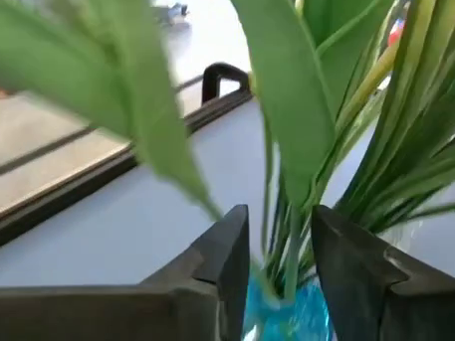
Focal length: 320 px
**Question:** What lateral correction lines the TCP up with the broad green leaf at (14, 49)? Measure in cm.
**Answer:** 5.6 centimetres to the left, roughly.

